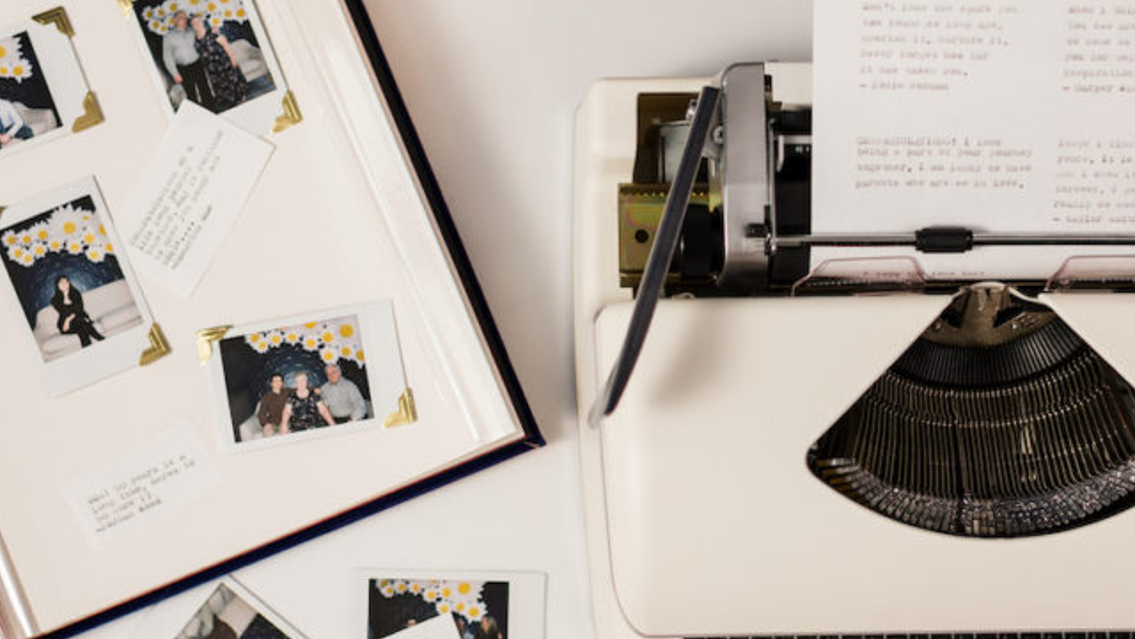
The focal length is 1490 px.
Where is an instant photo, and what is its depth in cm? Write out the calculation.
Location: (71, 286)
Opposite edges: (38, 197), (105, 377)
Apparent span = sqrt((105 - 38)**2 + (377 - 197)**2) = 192 px
Real span ~ 8.3 cm
Distance = focal length * real span / apparent span = 1490 * 8.3 / 192 = 64.4 cm
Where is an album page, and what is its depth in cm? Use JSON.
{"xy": [135, 260], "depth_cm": 65.1}
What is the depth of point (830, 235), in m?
0.521
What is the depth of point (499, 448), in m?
0.658
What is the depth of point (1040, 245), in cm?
51.9
